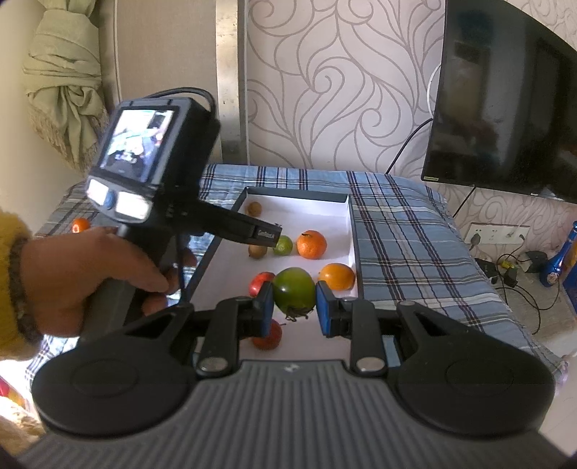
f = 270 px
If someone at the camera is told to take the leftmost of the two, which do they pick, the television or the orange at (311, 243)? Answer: the orange
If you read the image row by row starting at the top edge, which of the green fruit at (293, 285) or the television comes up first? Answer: the television
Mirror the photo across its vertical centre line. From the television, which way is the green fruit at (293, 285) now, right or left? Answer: right
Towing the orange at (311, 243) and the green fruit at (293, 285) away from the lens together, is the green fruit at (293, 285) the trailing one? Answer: yes
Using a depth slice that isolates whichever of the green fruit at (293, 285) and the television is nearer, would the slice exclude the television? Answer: yes
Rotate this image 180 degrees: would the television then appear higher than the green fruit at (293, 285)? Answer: no
